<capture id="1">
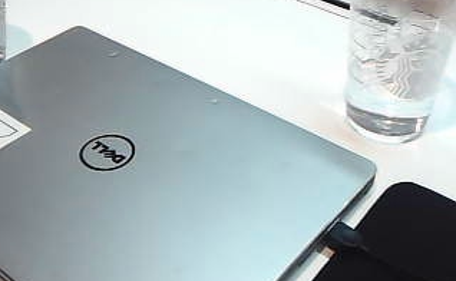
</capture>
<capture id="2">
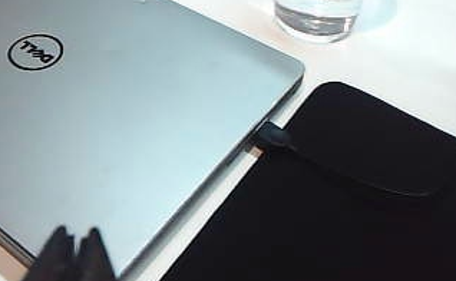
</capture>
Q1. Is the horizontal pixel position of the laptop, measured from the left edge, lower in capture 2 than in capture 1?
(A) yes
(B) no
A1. (A) yes

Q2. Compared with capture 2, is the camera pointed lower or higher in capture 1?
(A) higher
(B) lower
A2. (A) higher

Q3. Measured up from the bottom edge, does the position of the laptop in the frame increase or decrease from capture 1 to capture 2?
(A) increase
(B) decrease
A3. (A) increase

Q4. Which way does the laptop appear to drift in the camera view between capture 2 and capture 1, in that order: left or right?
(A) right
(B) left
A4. (A) right

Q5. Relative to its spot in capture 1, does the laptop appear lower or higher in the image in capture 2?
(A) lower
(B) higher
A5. (B) higher

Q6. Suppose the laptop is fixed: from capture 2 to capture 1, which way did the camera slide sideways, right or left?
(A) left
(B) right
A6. (A) left

